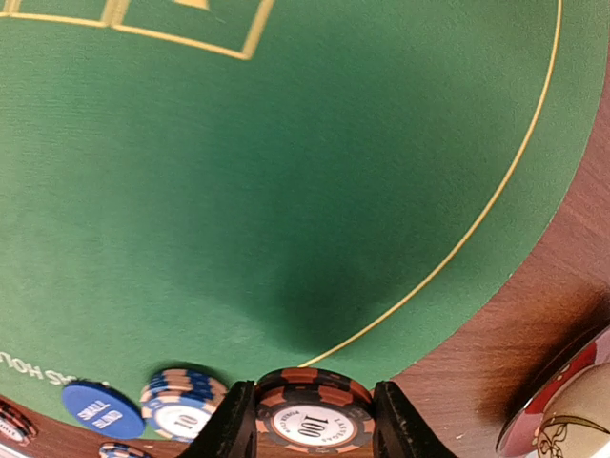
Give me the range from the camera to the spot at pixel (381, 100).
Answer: 89 mm
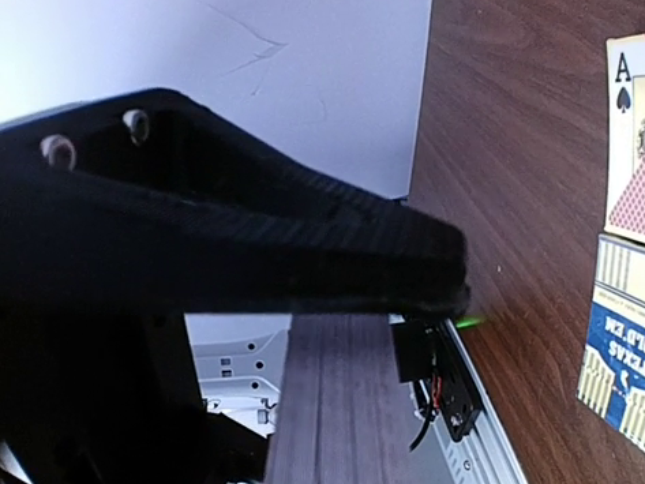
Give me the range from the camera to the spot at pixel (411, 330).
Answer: 446 mm
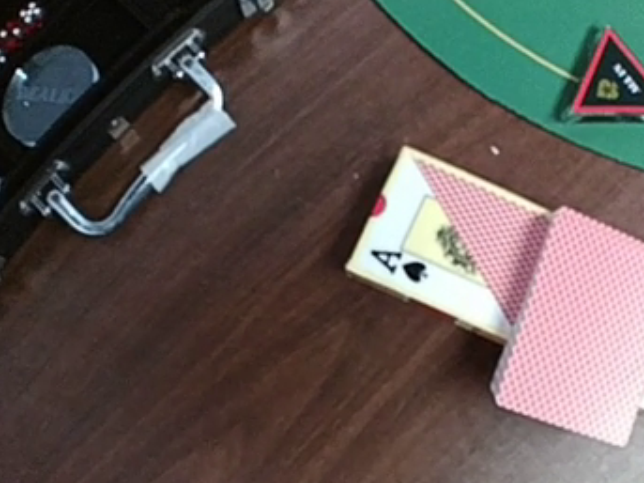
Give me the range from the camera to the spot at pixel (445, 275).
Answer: 279 mm
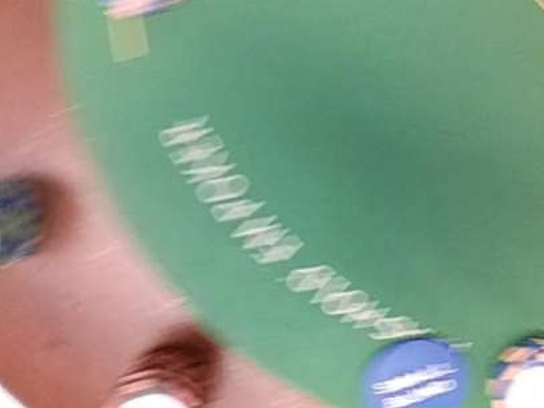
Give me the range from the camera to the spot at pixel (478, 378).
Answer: 188 mm
